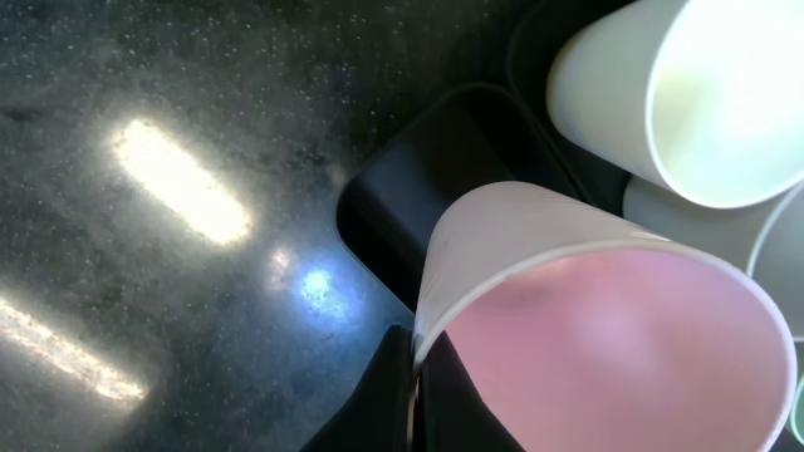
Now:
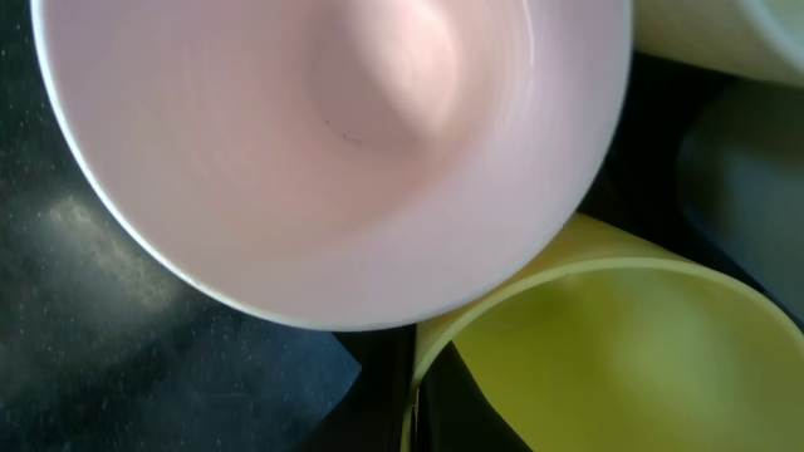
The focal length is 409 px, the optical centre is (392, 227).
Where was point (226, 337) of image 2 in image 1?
[335, 375]
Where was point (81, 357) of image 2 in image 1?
[221, 413]
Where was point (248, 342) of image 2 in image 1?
[351, 376]
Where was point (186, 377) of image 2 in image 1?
[304, 412]
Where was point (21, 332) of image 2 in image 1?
[175, 402]
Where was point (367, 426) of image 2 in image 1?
on the gripper
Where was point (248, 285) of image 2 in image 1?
[461, 333]
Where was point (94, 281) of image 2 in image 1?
[235, 352]
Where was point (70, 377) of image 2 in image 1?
[212, 431]
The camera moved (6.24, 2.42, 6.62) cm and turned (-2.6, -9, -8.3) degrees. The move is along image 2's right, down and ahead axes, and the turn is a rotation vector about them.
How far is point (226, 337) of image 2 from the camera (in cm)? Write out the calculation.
Match in image 1: (335, 375)
Lens distortion: small
Without the rotation = (335, 375) rotated by (2.6, 9, 8.3) degrees = (381, 348)
Shift in x = 381 − 226 = 155 px
Pixels from centre = 381 − 392 = -11 px
Depth = (focal length × move right − pixels from centre × move ahead) ÷ shift = (409 × 6.24 − (-11) × 6.62) ÷ 155 = (2552.16 − (-72.82)) ÷ 155 = 2624.98 ÷ 155 = 16.9 cm
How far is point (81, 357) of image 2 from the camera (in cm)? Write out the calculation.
Match in image 1: (221, 413)
Lens distortion: small
Without the rotation = (221, 413) rotated by (2.6, 9, 8.3) degrees = (273, 362)
Shift in x = 273 − 81 = 192 px
Pixels from centre = 273 − 392 = -119 px
Depth = (focal length × move right − pixels from centre × move ahead) ÷ shift = (409 × 6.24 − (-119) × 6.62) ÷ 192 = (2552.16 − (-787.78)) ÷ 192 = 3339.94 ÷ 192 = 17.4 cm
